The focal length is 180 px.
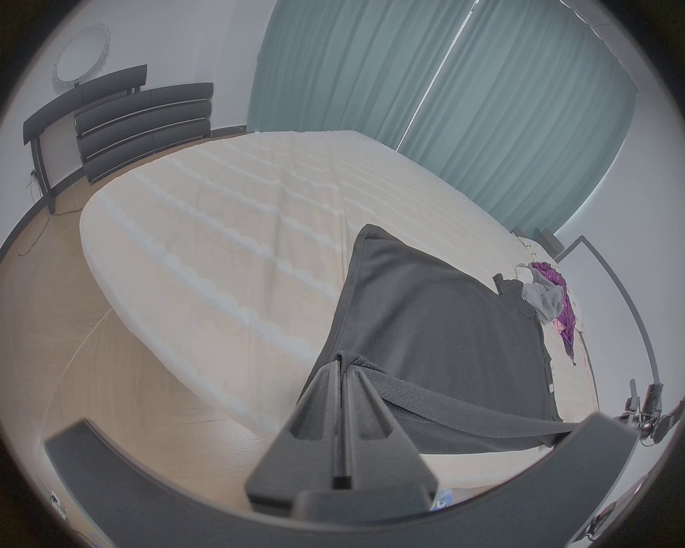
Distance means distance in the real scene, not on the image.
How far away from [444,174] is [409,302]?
1551 millimetres

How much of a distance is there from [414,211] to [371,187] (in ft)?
0.435

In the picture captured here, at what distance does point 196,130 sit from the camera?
1139mm

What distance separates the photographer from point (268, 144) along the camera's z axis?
447 mm

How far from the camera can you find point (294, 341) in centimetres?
17.2

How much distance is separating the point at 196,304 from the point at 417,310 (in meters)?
0.267

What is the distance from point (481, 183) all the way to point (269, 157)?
1.627 m

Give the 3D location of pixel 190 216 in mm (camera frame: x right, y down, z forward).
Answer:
(-213, -81, 209)

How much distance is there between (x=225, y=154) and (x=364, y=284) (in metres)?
0.432

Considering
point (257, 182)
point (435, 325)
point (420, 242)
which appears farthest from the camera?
point (420, 242)

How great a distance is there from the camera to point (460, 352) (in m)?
0.220

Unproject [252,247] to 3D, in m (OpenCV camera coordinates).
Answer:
(-0.112, -0.033, 0.216)

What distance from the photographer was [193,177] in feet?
0.846

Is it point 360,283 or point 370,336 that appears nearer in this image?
point 370,336

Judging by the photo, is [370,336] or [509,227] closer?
[370,336]

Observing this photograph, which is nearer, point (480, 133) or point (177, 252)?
point (177, 252)

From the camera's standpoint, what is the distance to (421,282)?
0.279 m

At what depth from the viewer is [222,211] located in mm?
236

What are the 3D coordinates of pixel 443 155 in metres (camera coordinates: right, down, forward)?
(0.811, -0.948, 1.207)

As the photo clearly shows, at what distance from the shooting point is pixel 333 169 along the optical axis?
0.458 meters

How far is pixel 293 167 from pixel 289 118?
172.1 centimetres

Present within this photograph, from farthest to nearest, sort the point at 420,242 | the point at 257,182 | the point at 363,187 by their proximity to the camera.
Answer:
the point at 363,187
the point at 420,242
the point at 257,182

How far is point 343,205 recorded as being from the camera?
1.126 ft
